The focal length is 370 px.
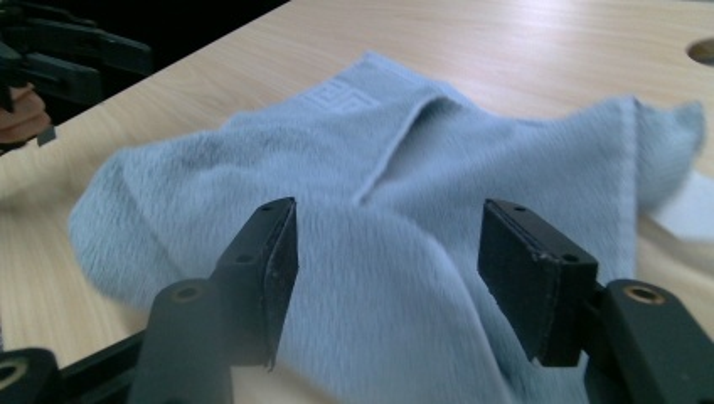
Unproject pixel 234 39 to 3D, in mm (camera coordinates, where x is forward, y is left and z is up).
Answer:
(540, 180, 240)

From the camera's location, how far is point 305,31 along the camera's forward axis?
0.50 metres

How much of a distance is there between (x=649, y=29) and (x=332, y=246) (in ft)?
1.19

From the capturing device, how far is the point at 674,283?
17.8 cm

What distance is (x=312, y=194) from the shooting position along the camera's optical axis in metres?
0.18

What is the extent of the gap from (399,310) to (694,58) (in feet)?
1.08

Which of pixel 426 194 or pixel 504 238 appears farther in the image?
pixel 426 194

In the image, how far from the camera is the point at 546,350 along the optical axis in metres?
0.07

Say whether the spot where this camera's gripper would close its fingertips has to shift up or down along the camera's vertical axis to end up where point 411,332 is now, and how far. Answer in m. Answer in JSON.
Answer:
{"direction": "down", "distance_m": 0.040}

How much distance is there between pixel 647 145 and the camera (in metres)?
0.18

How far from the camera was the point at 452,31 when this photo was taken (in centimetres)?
40.4

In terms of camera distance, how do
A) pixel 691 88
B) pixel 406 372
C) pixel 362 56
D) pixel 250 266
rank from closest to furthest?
pixel 250 266
pixel 406 372
pixel 691 88
pixel 362 56

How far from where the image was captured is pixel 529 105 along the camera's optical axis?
0.29 metres

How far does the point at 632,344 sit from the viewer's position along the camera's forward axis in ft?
0.18

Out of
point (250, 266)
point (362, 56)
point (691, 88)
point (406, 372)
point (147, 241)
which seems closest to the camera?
point (250, 266)

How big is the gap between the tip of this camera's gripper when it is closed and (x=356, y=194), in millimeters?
94

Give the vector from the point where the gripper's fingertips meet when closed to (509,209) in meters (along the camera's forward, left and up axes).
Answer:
(-0.022, -0.029, 0.005)

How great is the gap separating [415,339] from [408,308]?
1.1 centimetres

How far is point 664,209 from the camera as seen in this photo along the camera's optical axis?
20.4 cm

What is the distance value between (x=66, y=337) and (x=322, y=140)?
0.21m

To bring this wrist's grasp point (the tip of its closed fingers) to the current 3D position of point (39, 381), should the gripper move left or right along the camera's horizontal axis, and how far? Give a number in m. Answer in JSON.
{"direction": "left", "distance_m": 0.053}

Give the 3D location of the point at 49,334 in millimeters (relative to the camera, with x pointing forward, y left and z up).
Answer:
(242, 204, -89)

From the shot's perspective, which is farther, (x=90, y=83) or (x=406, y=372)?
(x=90, y=83)

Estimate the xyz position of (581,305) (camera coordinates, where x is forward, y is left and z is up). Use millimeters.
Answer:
(69, -43, -20)

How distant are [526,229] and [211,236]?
0.15 meters

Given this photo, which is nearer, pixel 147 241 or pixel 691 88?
pixel 147 241

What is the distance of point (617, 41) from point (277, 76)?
0.34 m
